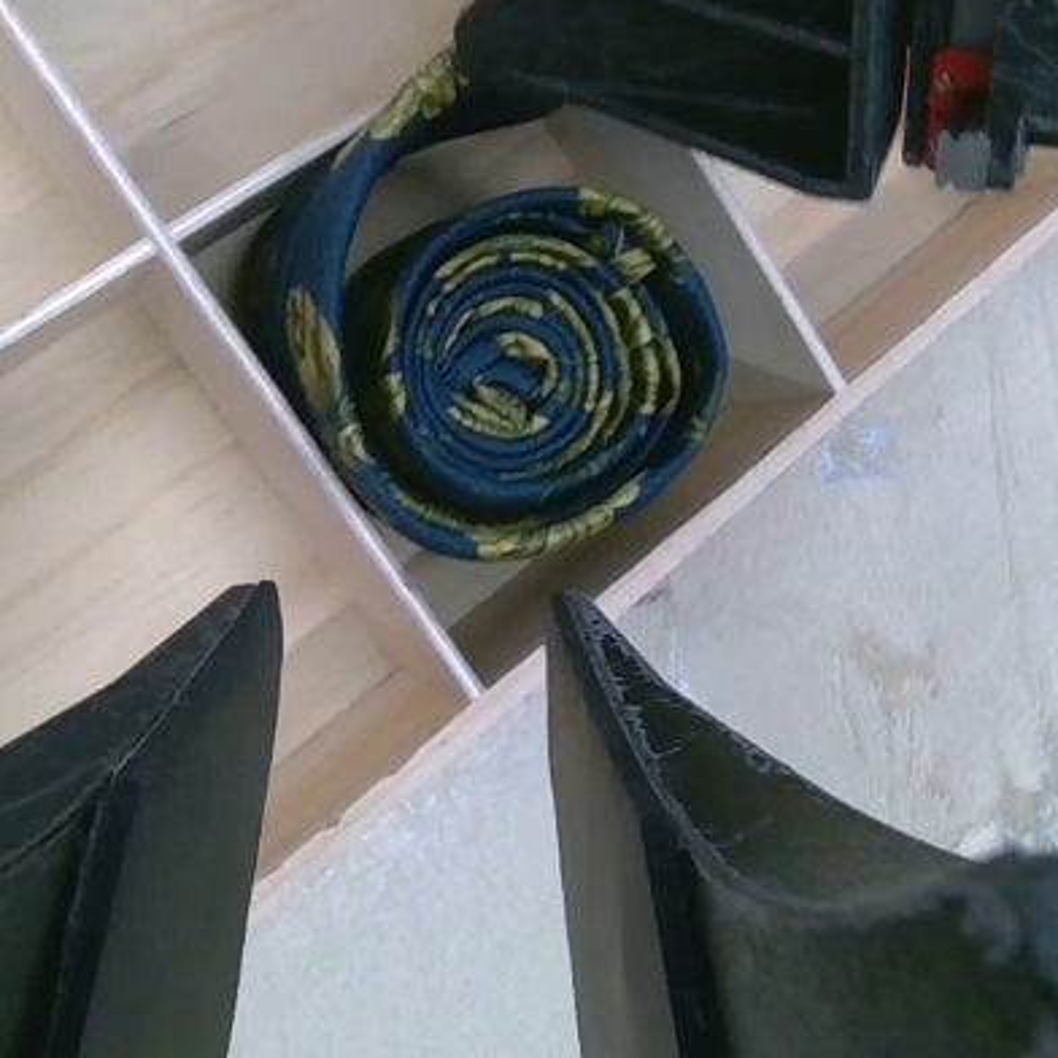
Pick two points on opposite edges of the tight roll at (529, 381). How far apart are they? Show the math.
Real size: about 9.4 cm
Edge pixels: (326, 168), (646, 504)
Size in the image = sqrt((646 - 326)^2 + (504 - 168)^2) = 464 px
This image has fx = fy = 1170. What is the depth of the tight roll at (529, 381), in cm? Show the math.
Depth = focal length * real size / size in the image = 1170 * 9.4 / 464 = 23.7 cm
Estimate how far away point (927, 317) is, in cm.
28.0
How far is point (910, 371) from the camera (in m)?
0.338
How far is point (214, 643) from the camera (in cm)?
11.7
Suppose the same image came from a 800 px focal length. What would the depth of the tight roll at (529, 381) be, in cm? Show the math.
Depth = focal length * real size / size in the image = 800 * 9.4 / 464 = 16.2 cm
